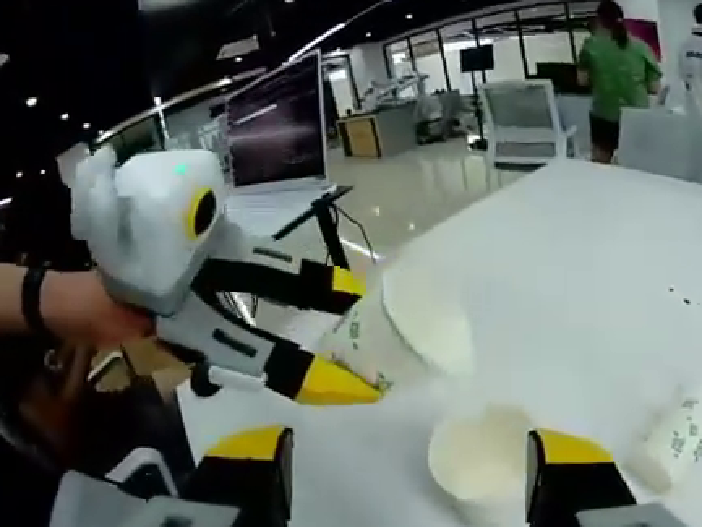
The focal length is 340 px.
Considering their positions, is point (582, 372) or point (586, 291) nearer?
point (582, 372)

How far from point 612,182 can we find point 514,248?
1.483 feet

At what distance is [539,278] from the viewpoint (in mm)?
457

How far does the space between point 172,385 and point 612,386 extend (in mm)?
992

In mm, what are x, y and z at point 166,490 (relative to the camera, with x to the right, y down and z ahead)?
(-407, 457, 515)

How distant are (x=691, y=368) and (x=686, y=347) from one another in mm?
35

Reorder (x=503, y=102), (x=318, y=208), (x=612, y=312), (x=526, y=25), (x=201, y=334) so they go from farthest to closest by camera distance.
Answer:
(x=526, y=25) > (x=503, y=102) > (x=318, y=208) > (x=612, y=312) > (x=201, y=334)

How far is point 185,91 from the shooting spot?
16.503 ft

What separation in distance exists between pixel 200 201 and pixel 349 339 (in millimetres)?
105

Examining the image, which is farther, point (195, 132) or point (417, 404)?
point (195, 132)

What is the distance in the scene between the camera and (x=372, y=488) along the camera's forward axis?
0.27 m

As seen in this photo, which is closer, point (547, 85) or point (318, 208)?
point (318, 208)

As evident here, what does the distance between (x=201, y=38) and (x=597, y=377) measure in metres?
5.38

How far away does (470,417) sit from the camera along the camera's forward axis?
0.658ft

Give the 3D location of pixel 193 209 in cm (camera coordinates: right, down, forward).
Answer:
(-7.5, -2.5, 14.8)

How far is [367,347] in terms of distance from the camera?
0.17m

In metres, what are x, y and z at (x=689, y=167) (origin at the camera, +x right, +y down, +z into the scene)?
(0.907, -0.276, 0.555)

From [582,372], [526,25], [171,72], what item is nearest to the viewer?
[582,372]

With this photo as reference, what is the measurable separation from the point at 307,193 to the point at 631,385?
558 mm

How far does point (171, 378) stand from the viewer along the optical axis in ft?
2.82

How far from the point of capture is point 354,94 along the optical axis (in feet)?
18.02

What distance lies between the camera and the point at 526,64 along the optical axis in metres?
4.14

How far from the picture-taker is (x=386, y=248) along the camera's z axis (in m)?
2.37
